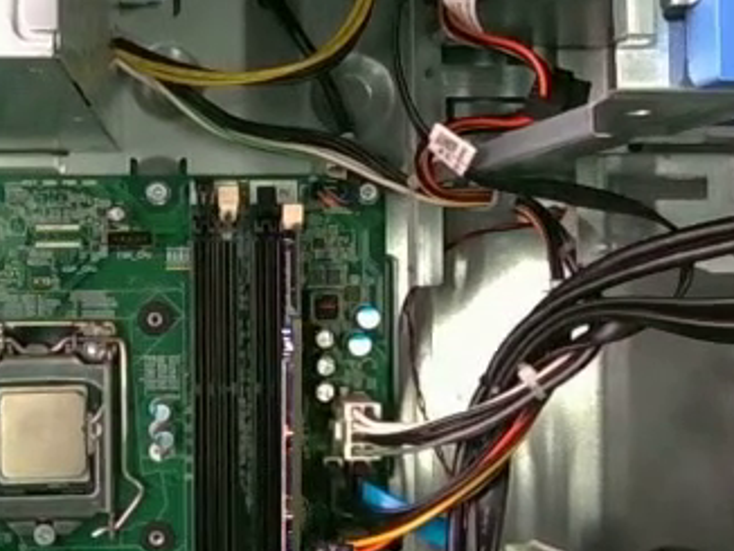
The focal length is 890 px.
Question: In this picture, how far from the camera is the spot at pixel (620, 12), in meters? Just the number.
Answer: 0.173

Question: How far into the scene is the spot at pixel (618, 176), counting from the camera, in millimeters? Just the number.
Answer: 284

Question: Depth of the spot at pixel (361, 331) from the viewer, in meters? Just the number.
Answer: 0.313

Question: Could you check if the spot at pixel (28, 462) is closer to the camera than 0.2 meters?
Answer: no

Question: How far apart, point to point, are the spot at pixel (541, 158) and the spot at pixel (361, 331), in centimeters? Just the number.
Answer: 10.5

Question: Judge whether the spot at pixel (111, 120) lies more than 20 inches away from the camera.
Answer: no

